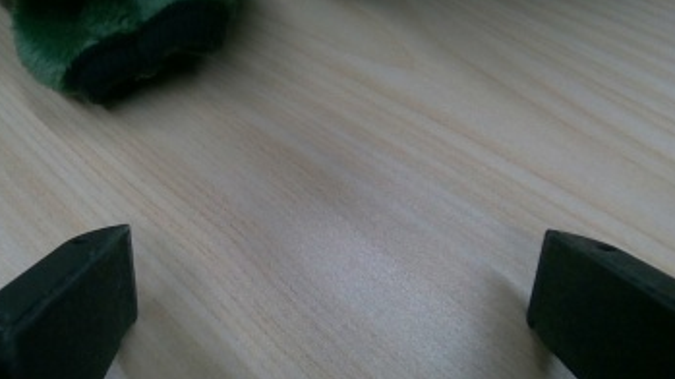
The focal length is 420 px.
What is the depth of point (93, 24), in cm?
11.6
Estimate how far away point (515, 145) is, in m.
0.120
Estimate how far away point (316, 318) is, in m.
0.097
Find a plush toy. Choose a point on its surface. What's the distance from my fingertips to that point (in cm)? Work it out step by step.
Where the fingertips would meet: at (322, 235), depth ≈ 11.2 cm
Plush toy: at (103, 29), depth ≈ 11.4 cm
Forward = object depth − fingertip depth = 11.4 − 11.2 = 0.2 cm
Right of the fingertips ≈ -6.0 cm
Down from the fingertips ≈ -5.6 cm
Straight-line distance = √(forward² + right² + down²) = √(0.2² + (-6.0)² + (-5.6)²) = 8.2 cm
